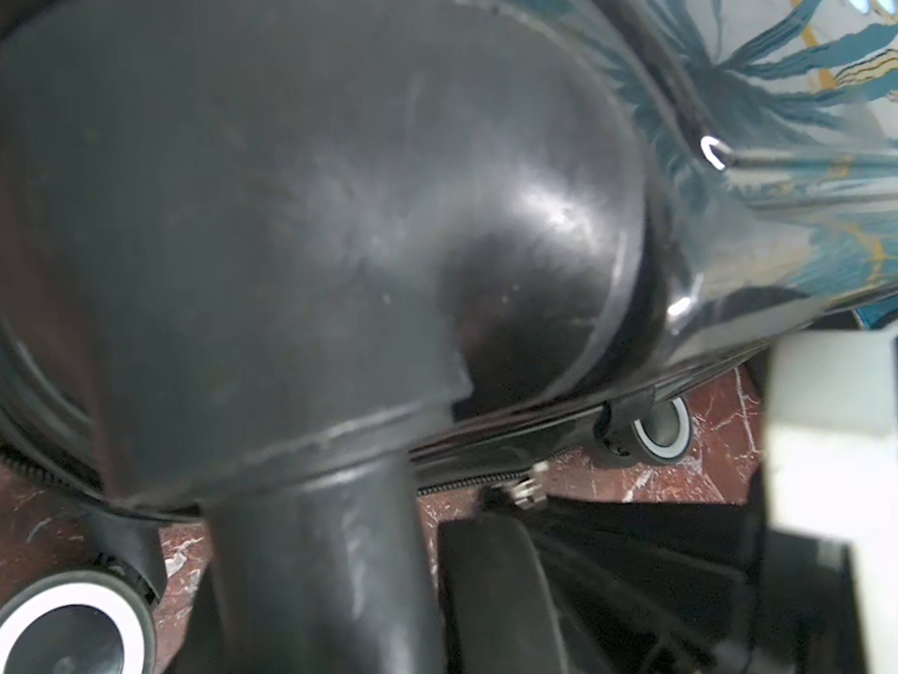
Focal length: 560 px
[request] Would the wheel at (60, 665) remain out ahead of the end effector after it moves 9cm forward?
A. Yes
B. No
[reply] B
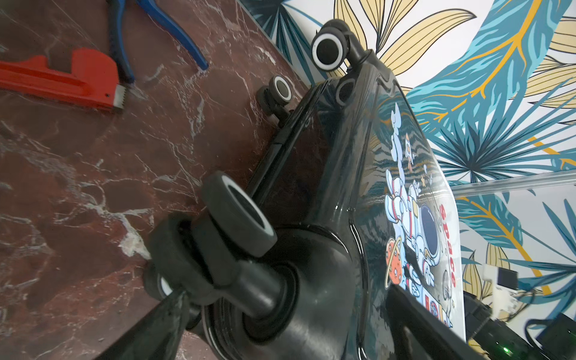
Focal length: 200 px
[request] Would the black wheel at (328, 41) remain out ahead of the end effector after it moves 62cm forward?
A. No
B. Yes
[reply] A
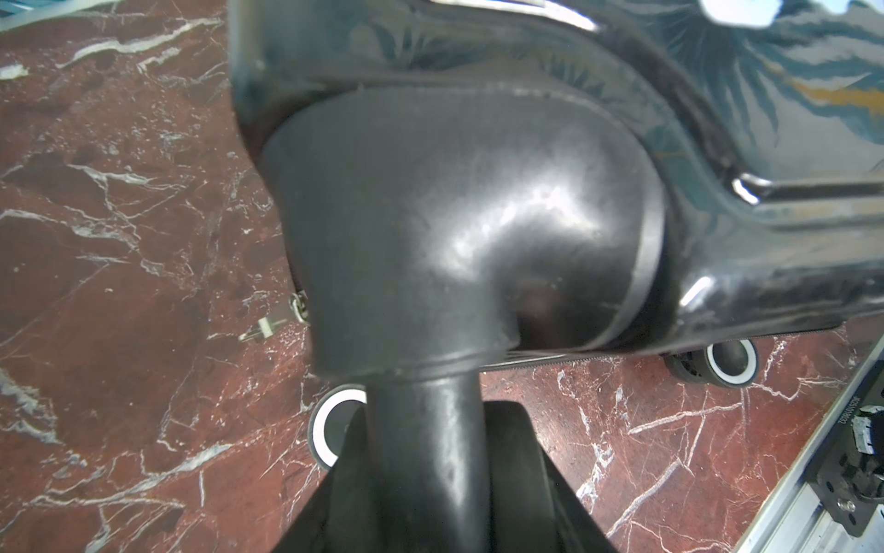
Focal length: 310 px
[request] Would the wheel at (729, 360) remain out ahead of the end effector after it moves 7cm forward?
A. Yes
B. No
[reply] A
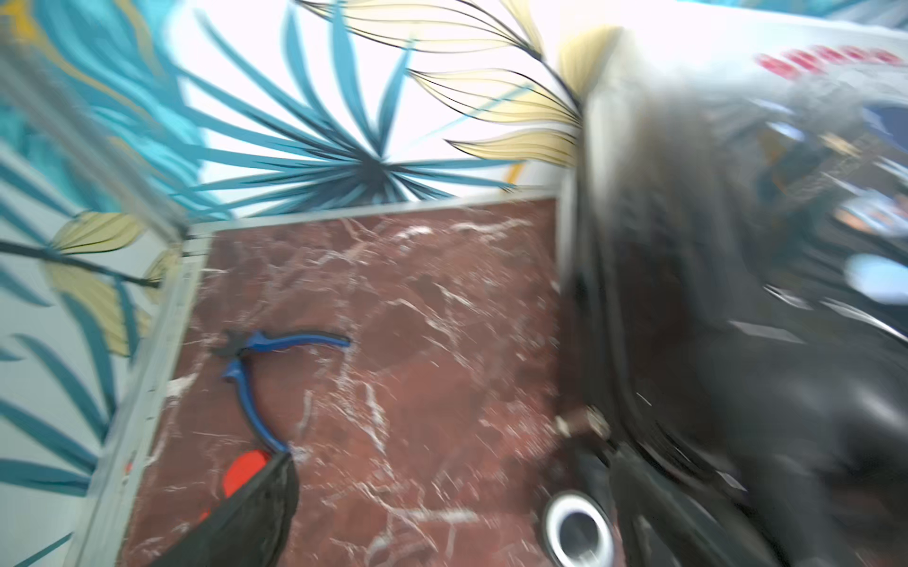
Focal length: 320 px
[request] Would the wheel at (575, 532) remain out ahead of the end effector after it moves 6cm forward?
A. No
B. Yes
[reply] B
